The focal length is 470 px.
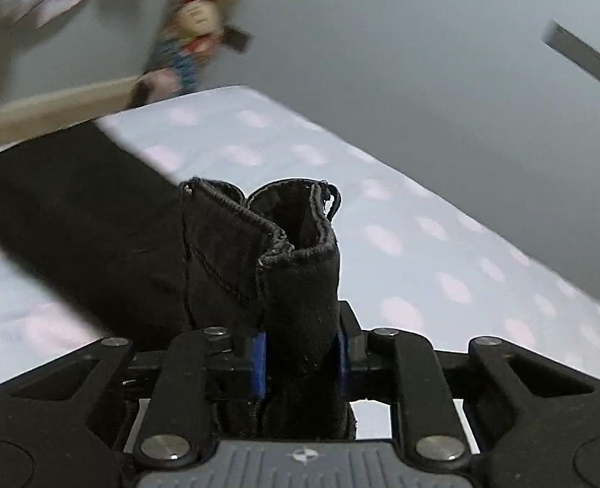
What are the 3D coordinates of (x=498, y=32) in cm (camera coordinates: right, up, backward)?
(72.3, 75.5, -145.8)

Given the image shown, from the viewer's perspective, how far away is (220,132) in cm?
86.7

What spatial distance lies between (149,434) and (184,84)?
1.94 meters

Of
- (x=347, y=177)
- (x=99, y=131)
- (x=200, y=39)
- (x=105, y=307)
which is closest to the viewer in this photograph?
(x=105, y=307)

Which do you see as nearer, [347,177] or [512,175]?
[347,177]

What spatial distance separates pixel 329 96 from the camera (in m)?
1.81

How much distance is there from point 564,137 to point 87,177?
1611 mm

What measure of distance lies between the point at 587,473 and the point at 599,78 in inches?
70.49

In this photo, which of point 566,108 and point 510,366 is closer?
point 510,366

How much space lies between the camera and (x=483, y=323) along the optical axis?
2.356 ft

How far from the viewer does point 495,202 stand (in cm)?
168.4

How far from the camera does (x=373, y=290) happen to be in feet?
2.20

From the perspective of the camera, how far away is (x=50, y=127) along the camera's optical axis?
1.45 meters

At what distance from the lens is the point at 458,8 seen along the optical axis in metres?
1.48

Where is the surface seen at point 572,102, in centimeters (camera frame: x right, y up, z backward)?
(99.9, 49.7, -143.8)

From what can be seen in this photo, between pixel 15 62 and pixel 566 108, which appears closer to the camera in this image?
pixel 15 62

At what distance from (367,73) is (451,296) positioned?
122.0 centimetres

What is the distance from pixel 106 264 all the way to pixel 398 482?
0.42 metres

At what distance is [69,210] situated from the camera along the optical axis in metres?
0.45

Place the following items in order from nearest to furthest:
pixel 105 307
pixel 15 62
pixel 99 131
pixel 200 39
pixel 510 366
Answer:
pixel 510 366 < pixel 105 307 < pixel 99 131 < pixel 15 62 < pixel 200 39

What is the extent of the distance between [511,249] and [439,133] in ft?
2.61

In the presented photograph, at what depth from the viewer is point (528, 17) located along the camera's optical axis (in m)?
1.39

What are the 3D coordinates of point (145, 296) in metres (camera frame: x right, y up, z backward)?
(-0.142, -0.050, -0.414)
